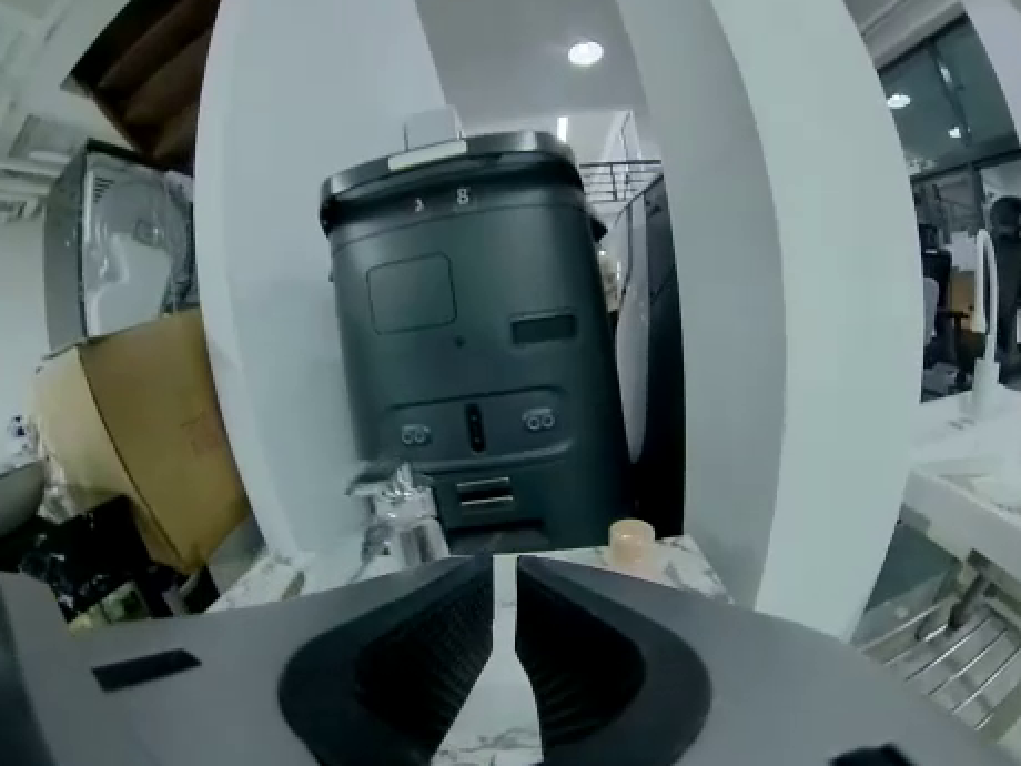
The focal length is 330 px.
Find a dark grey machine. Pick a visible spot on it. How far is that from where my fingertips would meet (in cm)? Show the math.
Where the fingertips would meet: at (493, 549), depth ≈ 10.7 cm
Dark grey machine: at (478, 336), depth ≈ 57.5 cm
Forward = object depth - fingertip depth = 57.5 - 10.7 = 46.8 cm
Right of the fingertips ≈ -5.6 cm
Down from the fingertips ≈ -14.9 cm
Total distance = √(forward² + right² + down²) = √(46.8² + (-5.6)² + (-14.9)²) = 49.4 cm
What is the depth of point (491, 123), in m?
4.36
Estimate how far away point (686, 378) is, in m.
0.48
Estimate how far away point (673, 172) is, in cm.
39.3
